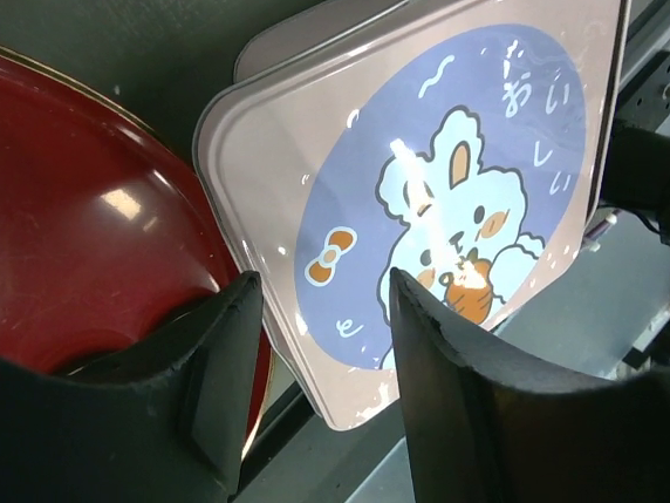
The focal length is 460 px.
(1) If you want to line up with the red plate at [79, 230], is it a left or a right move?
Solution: left
